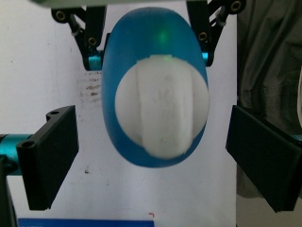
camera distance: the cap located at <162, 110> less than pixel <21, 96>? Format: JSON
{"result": true}
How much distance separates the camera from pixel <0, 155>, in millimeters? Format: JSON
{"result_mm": 70}
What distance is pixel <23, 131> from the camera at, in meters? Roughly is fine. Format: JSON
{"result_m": 0.34}
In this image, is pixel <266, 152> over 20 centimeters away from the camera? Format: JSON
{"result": false}
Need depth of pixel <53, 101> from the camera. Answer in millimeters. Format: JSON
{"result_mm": 337}
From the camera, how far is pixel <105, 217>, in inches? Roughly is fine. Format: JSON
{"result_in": 14}
